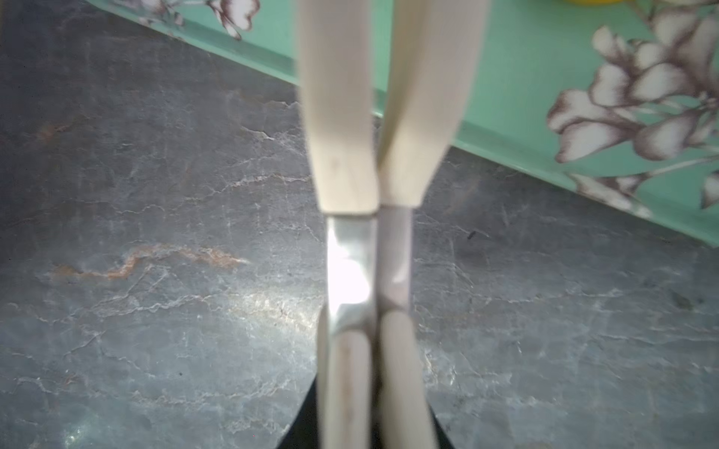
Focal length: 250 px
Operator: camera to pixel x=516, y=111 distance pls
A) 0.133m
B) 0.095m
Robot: A)
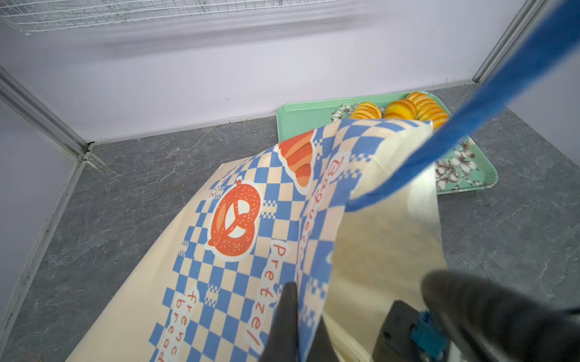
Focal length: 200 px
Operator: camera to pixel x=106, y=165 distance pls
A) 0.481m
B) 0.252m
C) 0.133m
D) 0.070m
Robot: A)
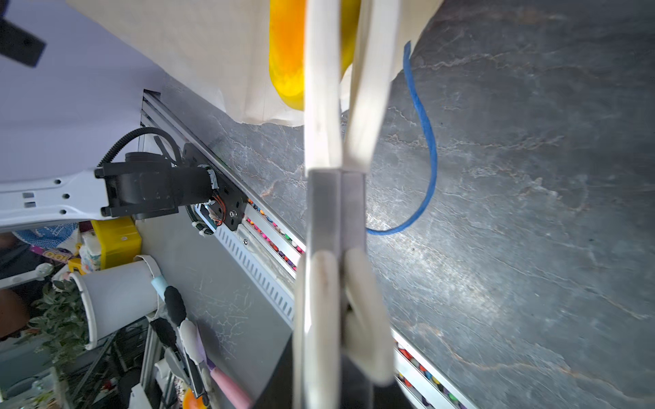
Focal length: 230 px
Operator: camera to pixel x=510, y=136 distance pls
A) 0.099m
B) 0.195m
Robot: B)
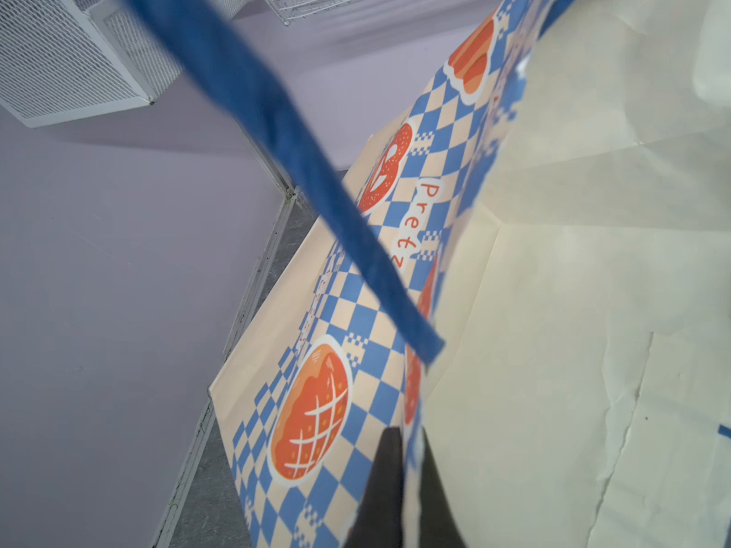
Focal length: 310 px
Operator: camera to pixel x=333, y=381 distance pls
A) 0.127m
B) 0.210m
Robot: A)
